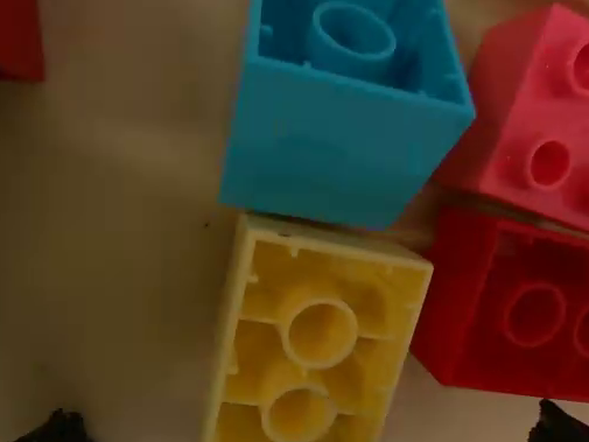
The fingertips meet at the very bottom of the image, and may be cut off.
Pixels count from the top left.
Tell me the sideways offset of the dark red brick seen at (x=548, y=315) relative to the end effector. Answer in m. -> Right by 0.050 m.
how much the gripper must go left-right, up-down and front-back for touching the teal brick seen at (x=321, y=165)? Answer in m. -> Right by 0.003 m, up by 0.056 m, forward by 0.001 m.
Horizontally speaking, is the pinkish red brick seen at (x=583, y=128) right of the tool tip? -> Yes.
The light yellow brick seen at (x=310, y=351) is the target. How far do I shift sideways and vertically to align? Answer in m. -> Right by 0.001 m, up by 0.023 m.
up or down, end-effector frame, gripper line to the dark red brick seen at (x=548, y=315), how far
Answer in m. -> Up by 0.024 m.
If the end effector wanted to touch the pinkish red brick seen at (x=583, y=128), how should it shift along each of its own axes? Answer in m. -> Right by 0.050 m, up by 0.060 m, forward by 0.014 m.
